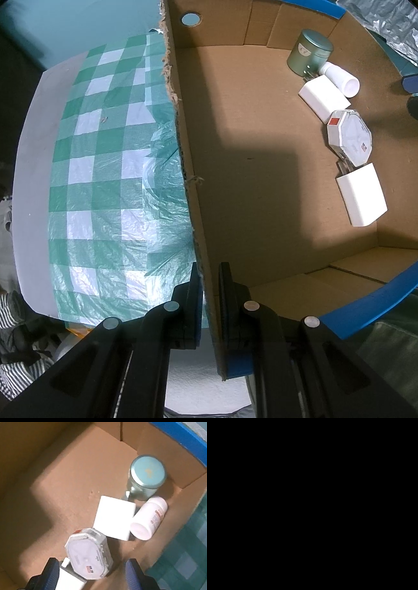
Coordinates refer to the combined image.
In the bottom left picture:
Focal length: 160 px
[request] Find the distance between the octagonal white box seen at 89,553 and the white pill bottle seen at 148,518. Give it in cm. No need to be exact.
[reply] Looks like 8 centimeters.
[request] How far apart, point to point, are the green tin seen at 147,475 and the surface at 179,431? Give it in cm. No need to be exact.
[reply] Roughly 6 centimeters.
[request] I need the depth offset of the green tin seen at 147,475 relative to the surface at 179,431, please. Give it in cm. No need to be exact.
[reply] I'd say 3 centimeters.
